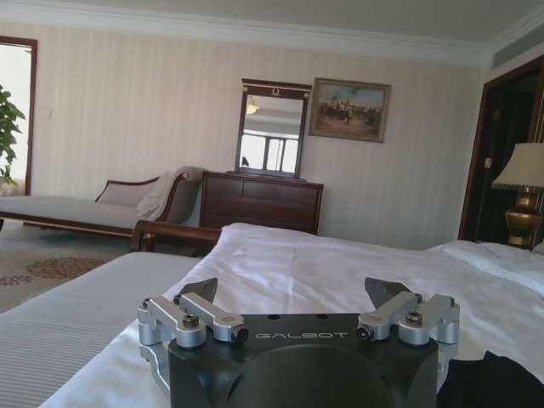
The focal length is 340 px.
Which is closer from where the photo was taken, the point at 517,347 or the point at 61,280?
the point at 517,347

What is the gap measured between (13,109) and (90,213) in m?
1.876

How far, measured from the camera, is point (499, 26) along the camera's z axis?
305.3 centimetres

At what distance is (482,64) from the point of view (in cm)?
344.5

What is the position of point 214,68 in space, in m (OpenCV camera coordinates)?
(-0.634, -1.511, 3.591)

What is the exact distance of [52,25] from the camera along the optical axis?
11.913 feet

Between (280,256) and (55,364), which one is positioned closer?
(55,364)

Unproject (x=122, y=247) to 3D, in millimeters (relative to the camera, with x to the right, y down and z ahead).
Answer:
(-1508, 390, 3341)

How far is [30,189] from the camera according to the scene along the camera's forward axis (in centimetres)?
381.7

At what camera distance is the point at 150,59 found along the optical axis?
361.4 cm

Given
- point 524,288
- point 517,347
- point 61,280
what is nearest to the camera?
point 517,347

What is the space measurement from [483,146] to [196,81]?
10.049 feet

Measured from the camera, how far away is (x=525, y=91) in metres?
3.132

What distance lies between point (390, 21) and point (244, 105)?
1.635 metres

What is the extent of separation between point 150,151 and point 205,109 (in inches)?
30.51

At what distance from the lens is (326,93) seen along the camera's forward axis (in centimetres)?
354.4

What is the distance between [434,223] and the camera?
361.8 centimetres

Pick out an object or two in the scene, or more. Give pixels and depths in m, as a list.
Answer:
- clothes (498, 382): 0.412 m
